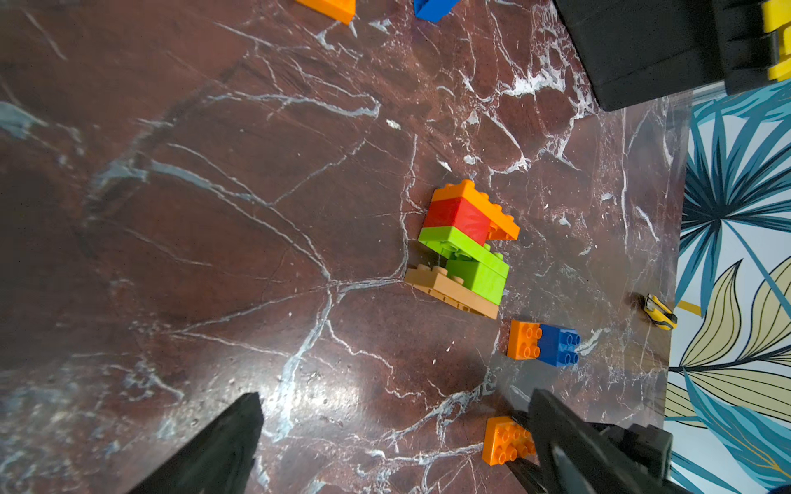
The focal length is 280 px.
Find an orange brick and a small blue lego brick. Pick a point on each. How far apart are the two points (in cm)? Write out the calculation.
Orange brick: at (509, 441), depth ≈ 24.2 cm
Small blue lego brick: at (558, 342), depth ≈ 25.0 cm
Difference in the image plane ≈ 9.2 cm
Depth difference = 25.0 − 24.2 = 0.8 cm
Distance = √(difference in the image plane² + depth difference²) = √(9.2² + 0.8²) = 9.2 cm
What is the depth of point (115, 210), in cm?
11.1
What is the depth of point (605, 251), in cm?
36.8
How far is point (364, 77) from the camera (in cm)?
17.0
